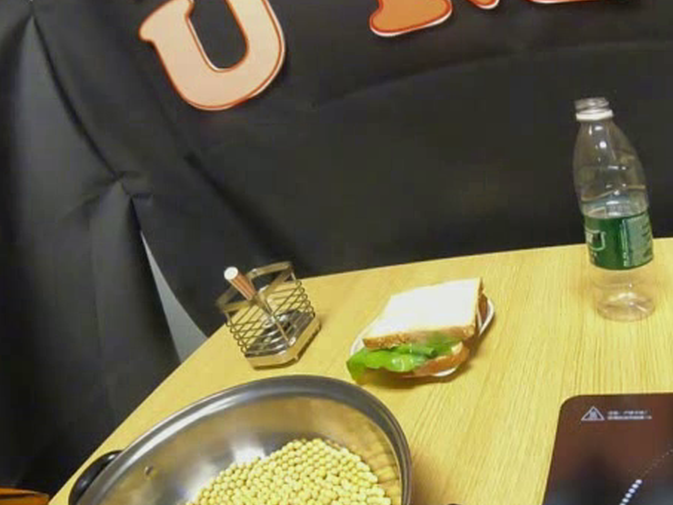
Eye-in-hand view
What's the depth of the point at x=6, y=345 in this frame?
74.1 centimeters.

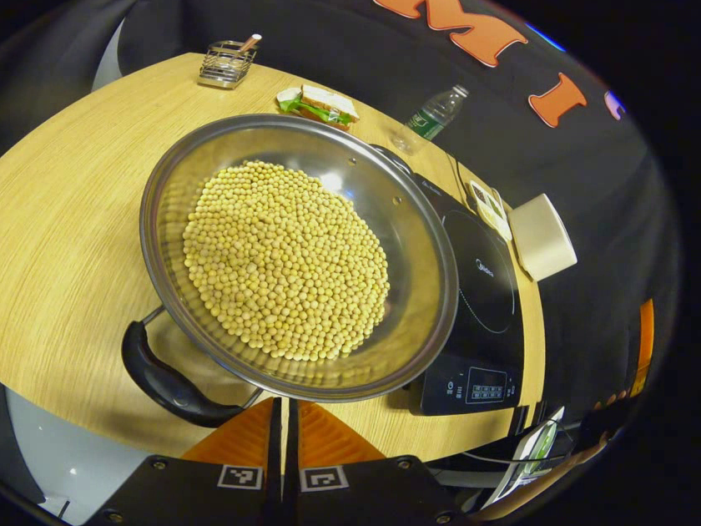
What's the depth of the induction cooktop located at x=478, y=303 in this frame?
29.1 centimeters.

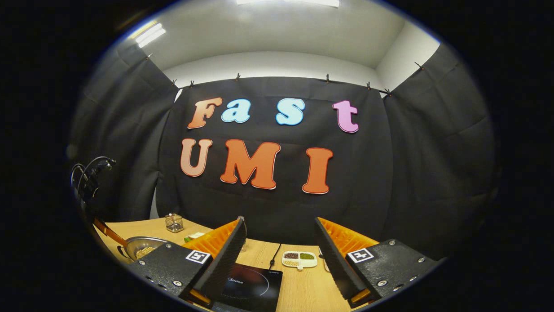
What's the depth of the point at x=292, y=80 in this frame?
89.6 centimeters.

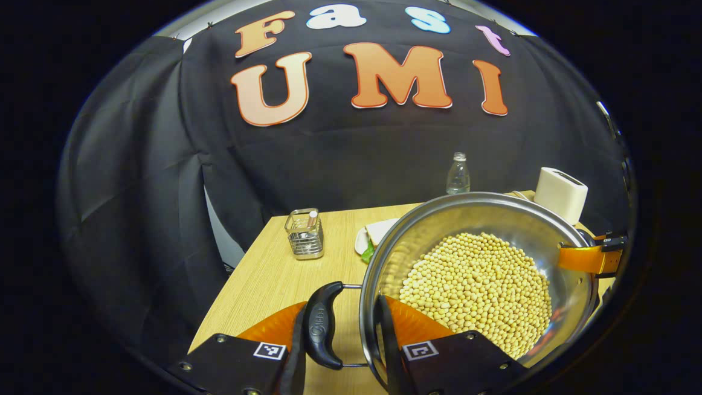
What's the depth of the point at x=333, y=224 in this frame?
56.7 centimeters.

